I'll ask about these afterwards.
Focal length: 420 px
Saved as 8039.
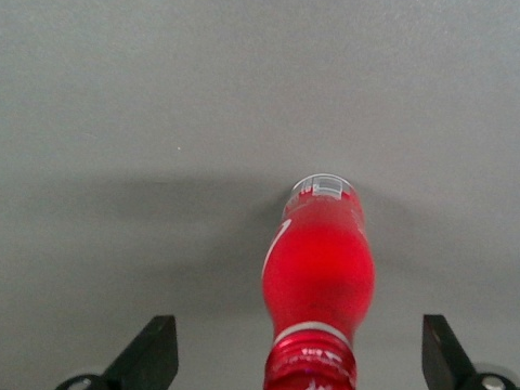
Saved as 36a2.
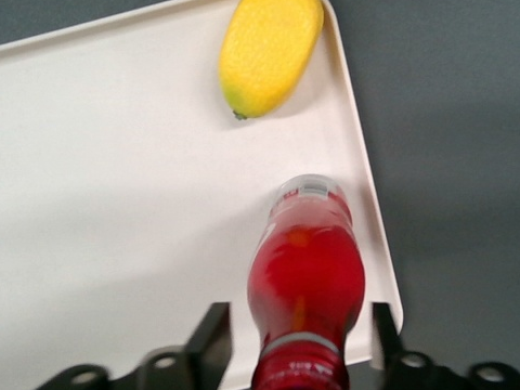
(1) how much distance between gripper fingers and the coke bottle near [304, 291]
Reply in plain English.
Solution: Around 1.2 cm, I'd say.
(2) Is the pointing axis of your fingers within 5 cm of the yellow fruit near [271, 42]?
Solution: no
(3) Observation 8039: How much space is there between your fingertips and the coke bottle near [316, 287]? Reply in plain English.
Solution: Estimated at 1.7 cm.
